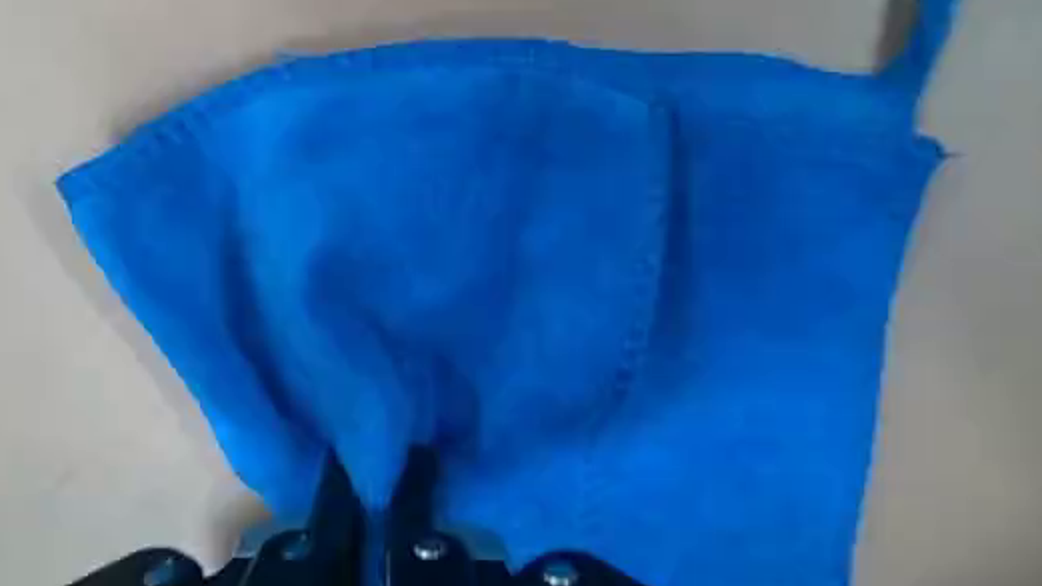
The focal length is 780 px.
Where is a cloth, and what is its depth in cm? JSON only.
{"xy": [503, 249], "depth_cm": 15.6}
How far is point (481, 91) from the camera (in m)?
0.157
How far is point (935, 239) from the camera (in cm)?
16.2
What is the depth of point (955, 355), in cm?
16.5
